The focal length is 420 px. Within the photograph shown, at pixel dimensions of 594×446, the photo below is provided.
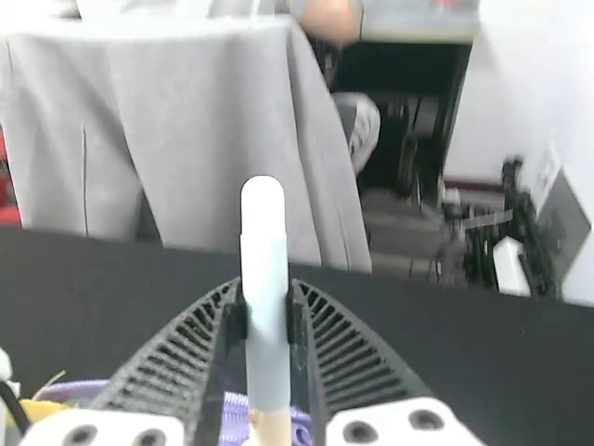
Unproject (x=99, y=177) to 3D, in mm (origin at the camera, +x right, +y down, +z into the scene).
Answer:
(-281, -63, 619)

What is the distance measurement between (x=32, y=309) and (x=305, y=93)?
17.31 inches

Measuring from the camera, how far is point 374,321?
423 mm

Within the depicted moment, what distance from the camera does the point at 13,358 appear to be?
16.61 inches

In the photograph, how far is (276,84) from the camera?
57.1cm

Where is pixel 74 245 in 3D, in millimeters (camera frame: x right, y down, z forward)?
(-275, 32, 538)

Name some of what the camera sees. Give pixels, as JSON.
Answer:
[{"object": "upright white pen", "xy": [263, 231]}]

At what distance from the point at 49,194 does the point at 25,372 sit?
30.3cm

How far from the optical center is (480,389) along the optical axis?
0.36m

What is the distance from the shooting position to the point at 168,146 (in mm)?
590

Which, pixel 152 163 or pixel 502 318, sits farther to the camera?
pixel 152 163

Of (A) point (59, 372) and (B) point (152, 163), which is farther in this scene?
(B) point (152, 163)

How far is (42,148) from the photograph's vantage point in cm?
60.2

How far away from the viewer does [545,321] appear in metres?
0.41

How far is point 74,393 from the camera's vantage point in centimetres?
38.7

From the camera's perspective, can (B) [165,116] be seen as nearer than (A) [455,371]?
No

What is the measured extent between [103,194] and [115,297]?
0.21 meters

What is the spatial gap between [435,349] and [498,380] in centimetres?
5.6
